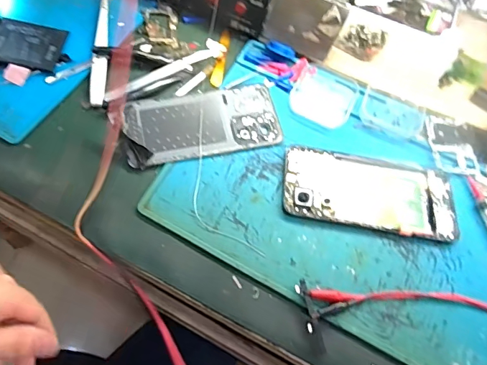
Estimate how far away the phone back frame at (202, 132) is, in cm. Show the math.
Edges: (123, 138), (276, 111)
True size across the line of sight ≈ 16.0 cm
Apparent size = √((276 - 123)² + (138 - 111)²) = 155 px
Focal length ≈ 420 px
Depth = focal length · true size / apparent size = 420 · 16.0 / 155 = 43.4 cm
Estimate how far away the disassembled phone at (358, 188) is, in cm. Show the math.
Edges: (283, 179), (454, 211)
True size across the line of sight ≈ 16.7 cm
Apparent size = √((454 - 283)² + (211 - 179)²) = 174 px
Depth = focal length · true size / apparent size = 420 · 16.7 / 174 = 40.3 cm
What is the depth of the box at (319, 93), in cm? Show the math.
Edges: (293, 84), (351, 114)
True size across the line of sight ≈ 7.0 cm
Apparent size = √((351 - 293)² + (114 - 84)²) = 65 px
Depth = focal length · true size / apparent size = 420 · 7.0 / 65 = 45.2 cm
